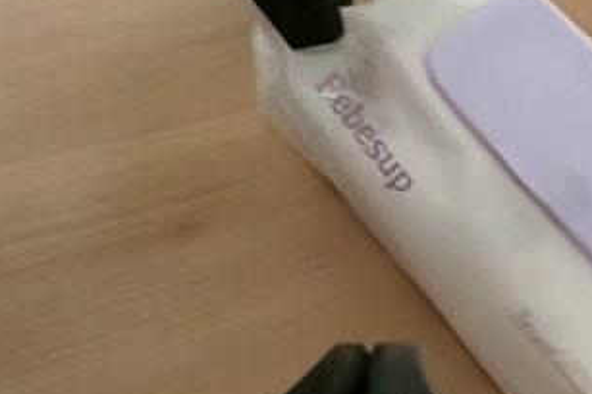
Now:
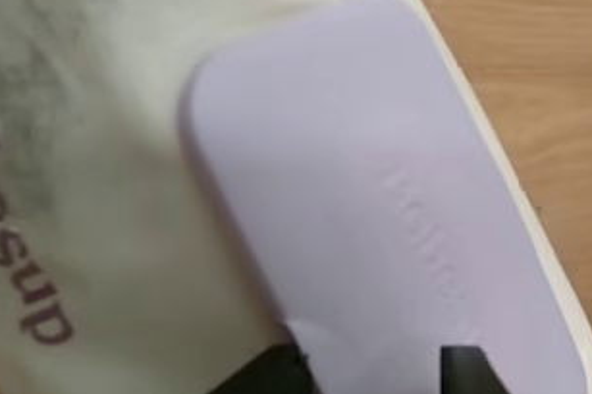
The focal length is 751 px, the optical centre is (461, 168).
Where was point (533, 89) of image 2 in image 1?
out of view
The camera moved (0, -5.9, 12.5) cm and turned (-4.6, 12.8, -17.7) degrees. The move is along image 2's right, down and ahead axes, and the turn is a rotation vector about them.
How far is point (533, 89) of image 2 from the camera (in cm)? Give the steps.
In image 1: out of view, so can't triangulate
Depth ≈ 30.4 cm
